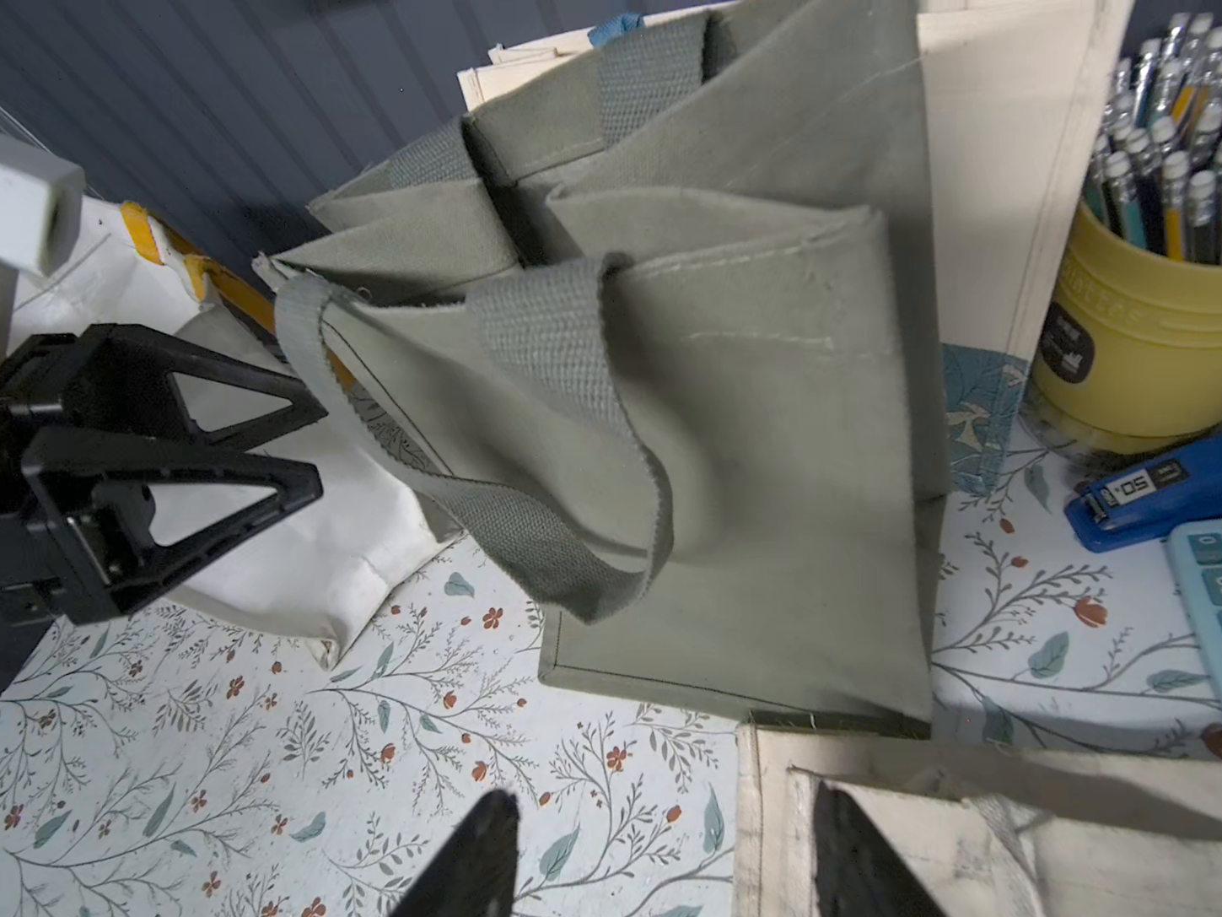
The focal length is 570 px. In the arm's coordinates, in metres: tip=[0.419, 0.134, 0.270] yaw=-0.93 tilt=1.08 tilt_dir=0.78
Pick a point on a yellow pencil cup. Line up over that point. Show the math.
Yellow pencil cup: pixel (1182, 333)
Going straight down, the gripper lands at: (792, 881)
Error right in the picture ≈ 0.212 m
Error up in the picture ≈ 0.200 m
Picture right, in the arm's axes = (cos(yaw), sin(yaw)) = (cos(-0.93), sin(-0.93)) = (0.598, -0.802)
Picture up, in the arm's axes = (-sin(yaw), cos(yaw)) = (0.802, 0.598)
Move = error right × picture right + error up × picture up = 0.212 × (0.598, -0.802) + 0.200 × (0.802, 0.598) = (0.287, -0.050) m
New position = tip + move = (0.419, 0.134) + (0.287, -0.050) = (0.706, 0.084) m
Length of the move = √(0.287² + (-0.050)²) = 0.291 m
Lined up before the move (within 0.02 m)? 0.291 ≥ 0.02, so no
